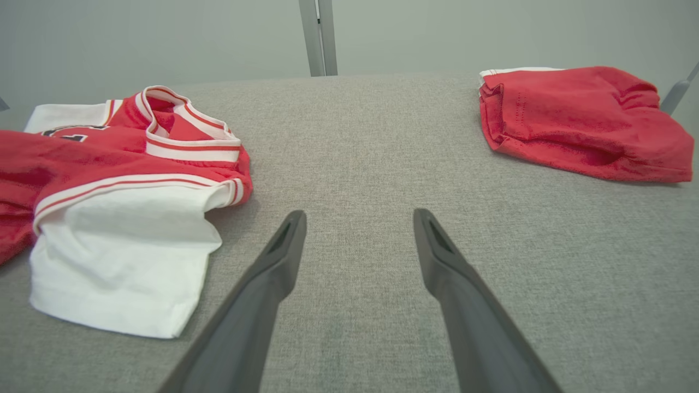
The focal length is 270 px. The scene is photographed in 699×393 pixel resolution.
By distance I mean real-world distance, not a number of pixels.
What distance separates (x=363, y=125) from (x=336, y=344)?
20.2 centimetres

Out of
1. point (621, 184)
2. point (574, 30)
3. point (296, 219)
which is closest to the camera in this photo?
point (296, 219)

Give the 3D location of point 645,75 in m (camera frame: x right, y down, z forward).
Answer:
(0.792, -0.319, 0.674)

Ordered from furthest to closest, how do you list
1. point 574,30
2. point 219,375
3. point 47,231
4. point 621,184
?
point 574,30 > point 621,184 > point 47,231 > point 219,375

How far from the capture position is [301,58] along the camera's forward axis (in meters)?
0.696

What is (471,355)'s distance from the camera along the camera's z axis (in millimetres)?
62

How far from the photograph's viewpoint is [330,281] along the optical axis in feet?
0.533

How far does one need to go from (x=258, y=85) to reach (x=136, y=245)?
290 millimetres

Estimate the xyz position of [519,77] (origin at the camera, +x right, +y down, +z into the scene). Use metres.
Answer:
(0.174, -0.118, 0.270)

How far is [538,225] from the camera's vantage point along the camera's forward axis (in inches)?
7.15

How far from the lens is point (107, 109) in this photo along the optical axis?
11.16 inches

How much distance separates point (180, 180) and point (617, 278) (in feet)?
0.910

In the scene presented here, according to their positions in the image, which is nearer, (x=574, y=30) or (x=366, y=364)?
(x=366, y=364)

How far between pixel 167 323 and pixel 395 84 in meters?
0.349

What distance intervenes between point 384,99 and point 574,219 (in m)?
0.222

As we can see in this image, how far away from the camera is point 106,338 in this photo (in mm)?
148

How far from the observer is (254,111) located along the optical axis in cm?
31.3

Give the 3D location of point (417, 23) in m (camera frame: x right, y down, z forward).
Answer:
(0.165, -0.410, 0.639)

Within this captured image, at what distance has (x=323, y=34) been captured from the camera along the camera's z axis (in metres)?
0.663

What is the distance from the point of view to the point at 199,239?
0.577 ft

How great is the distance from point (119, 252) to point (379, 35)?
0.692 m

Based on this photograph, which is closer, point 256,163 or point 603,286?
point 603,286

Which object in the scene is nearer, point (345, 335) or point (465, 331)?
point (465, 331)
